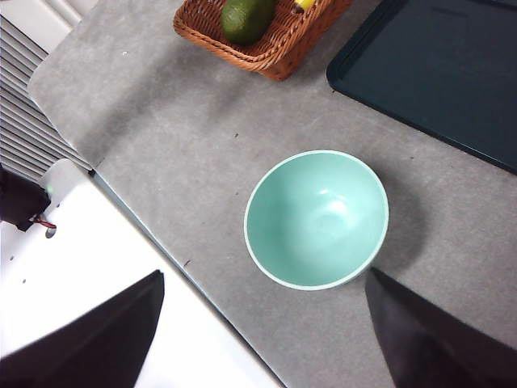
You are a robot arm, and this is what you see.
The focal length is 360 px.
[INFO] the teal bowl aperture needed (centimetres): 12
